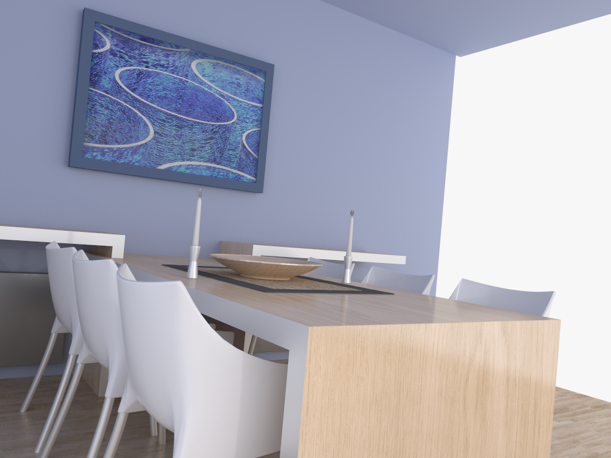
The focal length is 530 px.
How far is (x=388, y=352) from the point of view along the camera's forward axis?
4.24 ft

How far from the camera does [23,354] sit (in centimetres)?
286

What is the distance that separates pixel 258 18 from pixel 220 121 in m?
0.82

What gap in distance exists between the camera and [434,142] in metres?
4.73

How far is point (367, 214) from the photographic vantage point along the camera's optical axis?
4.32m

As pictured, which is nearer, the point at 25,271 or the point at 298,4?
the point at 25,271

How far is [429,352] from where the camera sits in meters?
1.37

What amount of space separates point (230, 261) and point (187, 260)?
104 cm

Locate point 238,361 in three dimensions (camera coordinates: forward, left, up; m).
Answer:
(1.24, 0.16, -0.31)

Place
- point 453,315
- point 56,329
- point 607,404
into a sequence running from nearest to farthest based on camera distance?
point 453,315
point 56,329
point 607,404

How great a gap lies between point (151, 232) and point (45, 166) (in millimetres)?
710

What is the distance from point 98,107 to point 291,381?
95.5 inches

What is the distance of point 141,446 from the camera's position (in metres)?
2.17

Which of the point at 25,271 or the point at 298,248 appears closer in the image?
the point at 25,271

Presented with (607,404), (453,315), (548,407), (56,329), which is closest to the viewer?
(453,315)

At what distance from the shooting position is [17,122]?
9.44ft

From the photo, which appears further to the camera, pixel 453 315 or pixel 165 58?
pixel 165 58

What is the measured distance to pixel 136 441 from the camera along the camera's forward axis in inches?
86.9

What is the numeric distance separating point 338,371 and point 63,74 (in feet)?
8.53

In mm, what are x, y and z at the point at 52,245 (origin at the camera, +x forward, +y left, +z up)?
(2407, 1152, -75)

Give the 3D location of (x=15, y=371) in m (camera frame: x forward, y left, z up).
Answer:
(2.92, 1.60, -0.79)

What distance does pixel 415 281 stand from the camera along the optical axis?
8.65 ft

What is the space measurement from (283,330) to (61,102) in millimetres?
2404
